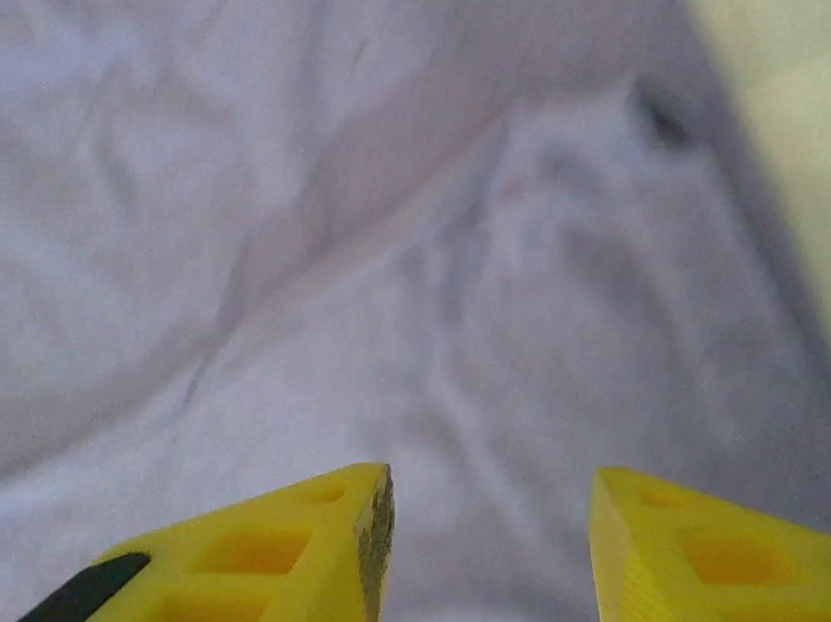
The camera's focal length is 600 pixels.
Q: In the wrist camera image, what side-to-side and up-down translation aligns the tool tip with the fabric seen at (353, 196)? No need to be exact.
A: left: 42 millimeters, up: 13 millimeters
Q: Estimate how much forward motion is left before the fingertips draw level with the fabric seen at (353, 196). No need to be exact.
A: 105 millimeters
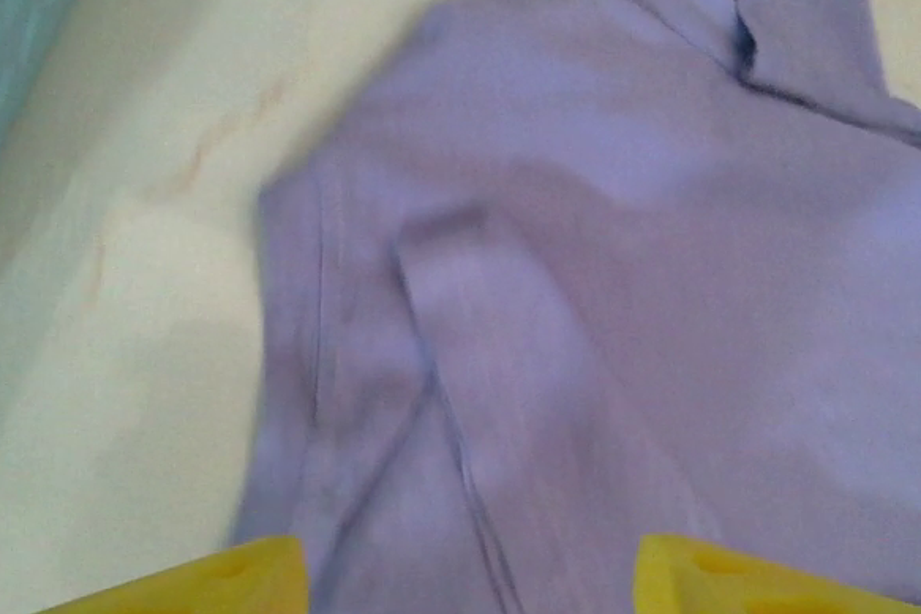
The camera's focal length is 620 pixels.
Q: In the wrist camera image, what side-to-side and up-down translation aligns the tool tip with the light blue basket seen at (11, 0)? No need to be exact.
A: left: 91 millimeters, up: 79 millimeters
Q: Estimate how much forward motion is left before the fingertips draw level with the light blue basket. No need to be exact.
A: 69 millimeters
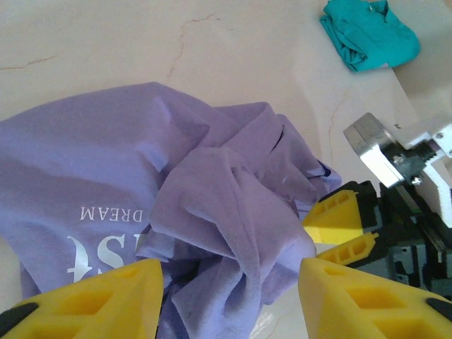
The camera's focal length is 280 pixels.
Q: Estimate how much forward motion is left before the fingertips draw level with the cloth seen at (80, 207). No need to be exact.
A: 93 millimeters
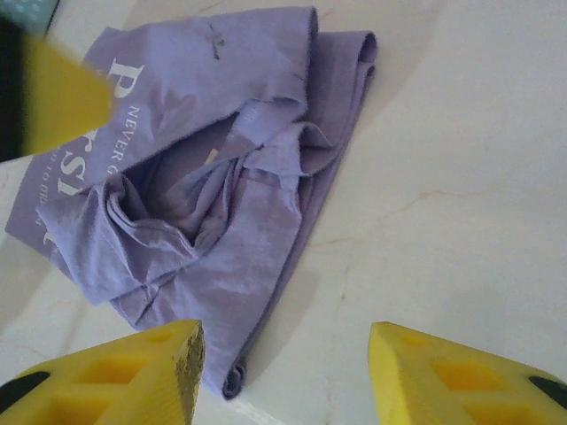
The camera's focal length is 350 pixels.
Q: Estimate how much forward motion is left before the fingertips draw level with the purple cloth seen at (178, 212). No need to be exact.
A: 160 millimeters
